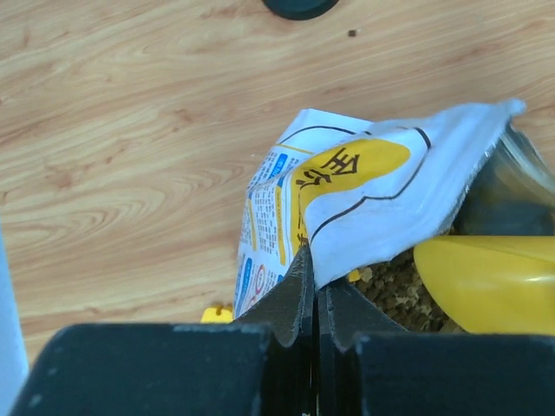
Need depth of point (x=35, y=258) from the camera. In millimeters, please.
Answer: Depth: 521 millimeters.
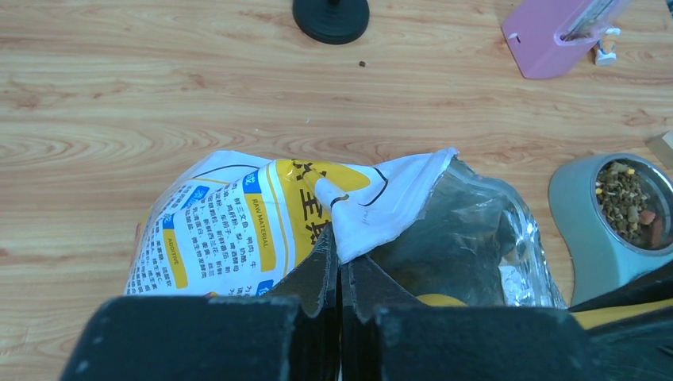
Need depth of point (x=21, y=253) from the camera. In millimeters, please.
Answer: Depth: 338 millimeters.
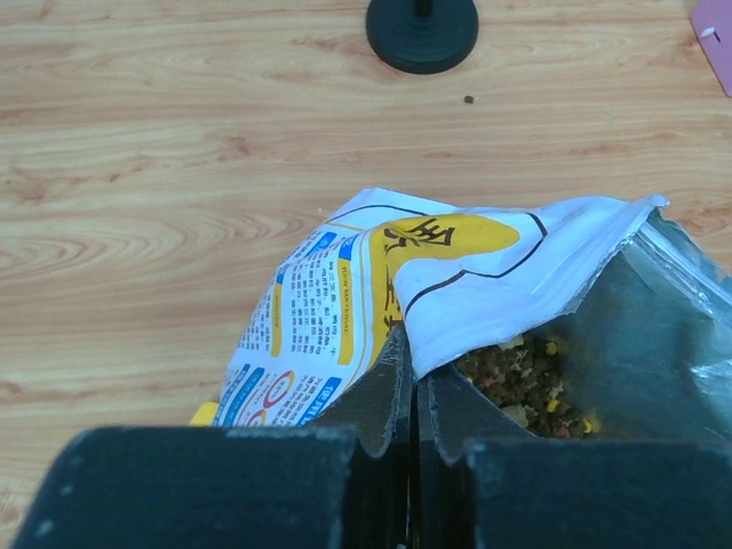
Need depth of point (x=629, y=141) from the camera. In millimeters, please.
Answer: Depth: 439 millimeters.
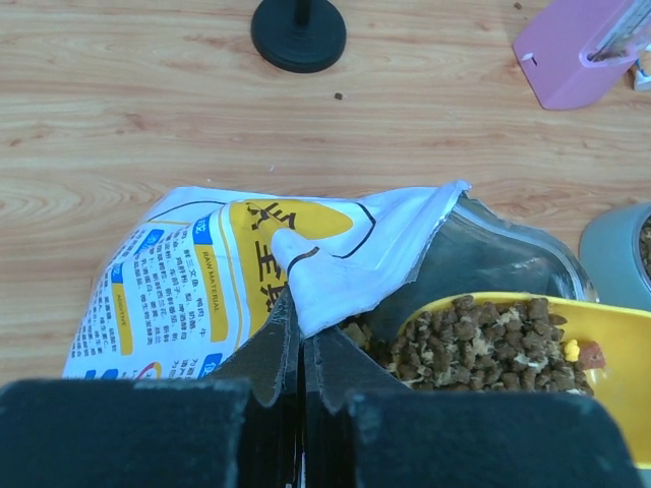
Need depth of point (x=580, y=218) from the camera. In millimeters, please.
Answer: Depth: 500 millimeters.
